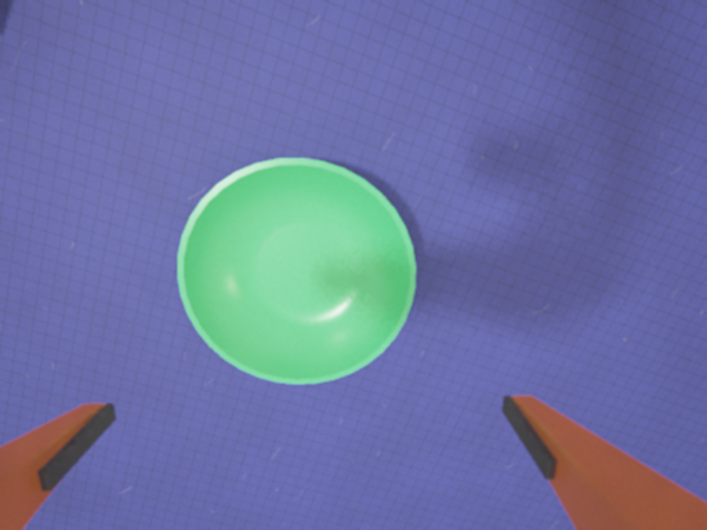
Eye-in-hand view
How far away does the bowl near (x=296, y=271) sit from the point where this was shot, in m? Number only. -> 0.237
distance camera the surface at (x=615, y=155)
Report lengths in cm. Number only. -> 22.9
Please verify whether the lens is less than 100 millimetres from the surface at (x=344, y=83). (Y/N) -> N
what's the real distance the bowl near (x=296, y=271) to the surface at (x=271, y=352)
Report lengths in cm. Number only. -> 5.2
